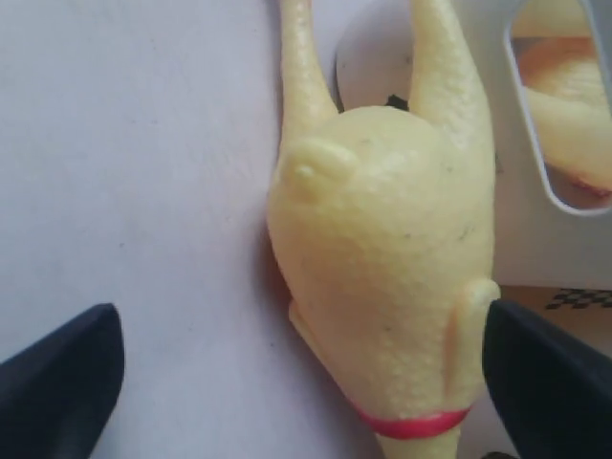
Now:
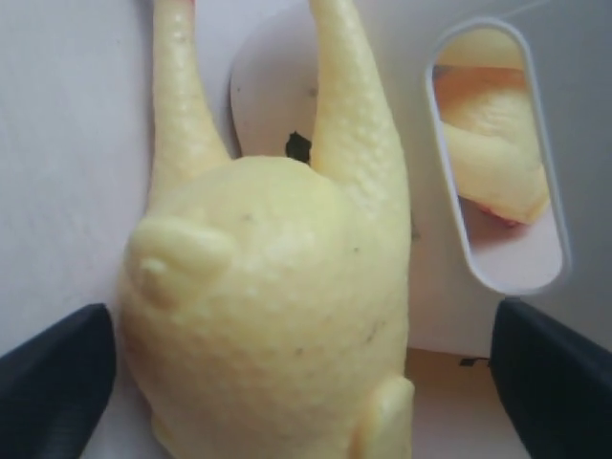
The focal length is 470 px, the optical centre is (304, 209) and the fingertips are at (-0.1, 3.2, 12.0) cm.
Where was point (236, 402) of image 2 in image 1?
[361, 275]
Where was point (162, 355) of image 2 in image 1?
[307, 238]
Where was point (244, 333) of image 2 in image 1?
[367, 219]
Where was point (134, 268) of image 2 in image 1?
[289, 175]
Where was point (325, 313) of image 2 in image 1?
[426, 210]
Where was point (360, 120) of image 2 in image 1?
[449, 74]
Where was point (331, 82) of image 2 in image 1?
[424, 46]
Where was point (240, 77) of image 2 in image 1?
[345, 56]
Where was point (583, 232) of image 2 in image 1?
out of view
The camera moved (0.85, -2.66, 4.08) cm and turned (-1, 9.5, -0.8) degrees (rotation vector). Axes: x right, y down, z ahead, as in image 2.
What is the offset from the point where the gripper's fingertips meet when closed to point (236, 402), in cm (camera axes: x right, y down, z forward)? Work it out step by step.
In image 1: (361, 275)
Lens distortion: small
With the camera's turn undone = (361, 275) rotated by (1, -9.5, 0.8) degrees = (282, 267)
Disparity in y = 267 − 402 = -135 px
Pixels from centre = 267 − 209 = 58 px
Depth = (focal length × move down − pixels from centre × move ahead) ÷ disparity = (470 × (-2.66) − 58 × 4.08) ÷ (-135) = (-1250.2 − 236.64) ÷ (-135) = -1486.84 ÷ (-135) = 11.0 cm
Right of the camera = (x − centre x) × depth ÷ focal length = (236 − 304) × 11.0 ÷ 470 = -1.6 cm
Down from the camera = (y − centre y) × depth ÷ focal length = (402 − 209) × 11.0 ÷ 470 = 4.5 cm
Offset = (right, down, depth) − fingertips = (-1.6, 4.5, 11.0) − (-0.1, 3.2, 12.0) = (-1.5, 1.3, -1.0) cm
Between the fingers? yes
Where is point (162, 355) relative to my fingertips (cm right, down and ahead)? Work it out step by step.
In image 1: (307, 238)
Lens distortion: small
With the camera's turn undone = (307, 238) rotated by (1, -9.5, 0.8) degrees = (228, 230)
Disparity in y = 230 − 355 = -125 px
Pixels from centre = 230 − 209 = 21 px
Depth = (focal length × move down − pixels from centre × move ahead) ÷ disparity = (470 × (-2.66) − 21 × 4.08) ÷ (-125) = (-1250.2 − 85.68) ÷ (-125) = -1335.88 ÷ (-125) = 10.7 cm
Right of the camera = (x − centre x) × depth ÷ focal length = (162 − 304) × 10.7 ÷ 470 = -3.2 cm
Down from the camera = (y − centre y) × depth ÷ focal length = (355 − 209) × 10.7 ÷ 470 = 3.3 cm
Offset = (right, down, depth) − fingertips = (-3.2, 3.3, 10.7) − (-0.1, 3.2, 12.0) = (-3.1, 0.1, -1.3) cm
Between the fingers? maybe
